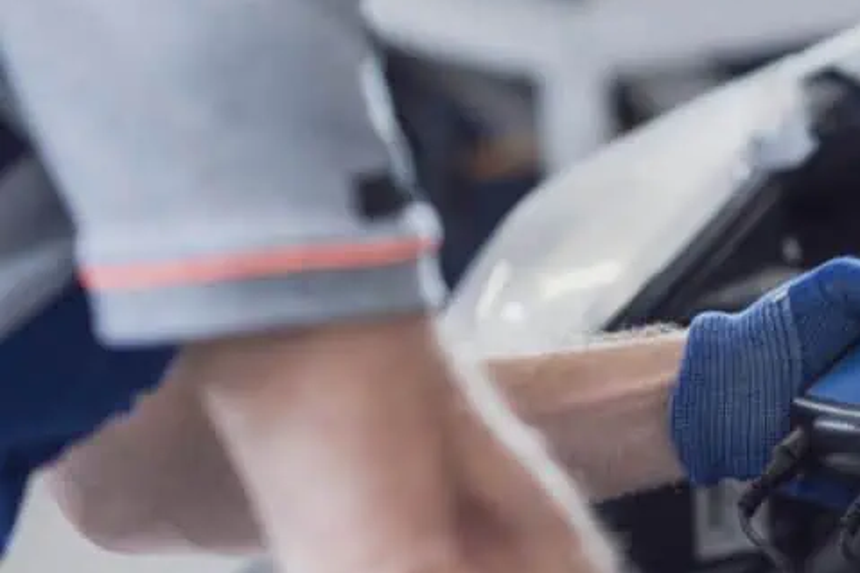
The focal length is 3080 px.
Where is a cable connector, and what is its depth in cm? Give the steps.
Position in the image: (776, 471)
Edges: (742, 511), (807, 431)
Apparent size = √((807 - 742)² + (511 - 431)²) = 103 px
Actual size ≈ 4.1 cm
Depth = focal length · actual size / apparent size = 3080 · 4.1 / 103 = 122.6 cm
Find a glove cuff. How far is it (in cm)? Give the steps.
Position in the image: (735, 390)
Edges: (702, 484), (769, 299)
Apparent size = √((769 - 702)² + (484 - 299)²) = 197 px
Actual size ≈ 8.3 cm
Depth = focal length · actual size / apparent size = 3080 · 8.3 / 197 = 129.8 cm
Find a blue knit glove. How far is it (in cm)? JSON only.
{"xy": [785, 360], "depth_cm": 128.4}
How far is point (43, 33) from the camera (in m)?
0.941
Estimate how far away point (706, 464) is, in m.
1.327
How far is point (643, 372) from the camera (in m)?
1.355
